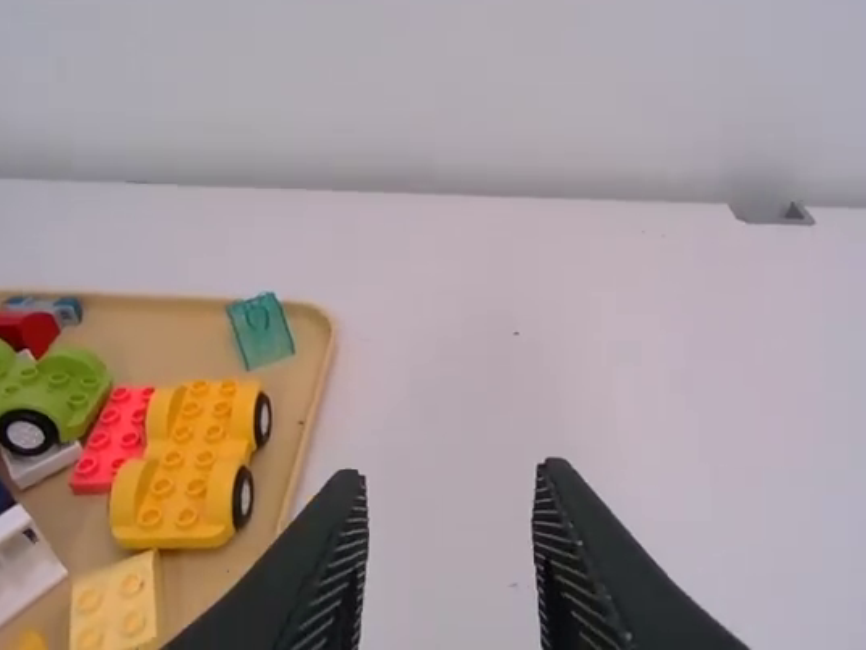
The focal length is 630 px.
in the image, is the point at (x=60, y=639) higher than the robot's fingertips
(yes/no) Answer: no
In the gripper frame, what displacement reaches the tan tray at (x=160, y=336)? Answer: 7.5 inches to the left, 5.8 inches down and 11.0 inches forward
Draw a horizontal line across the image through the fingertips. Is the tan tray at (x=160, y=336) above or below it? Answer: above
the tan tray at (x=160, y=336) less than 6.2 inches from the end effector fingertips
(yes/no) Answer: no
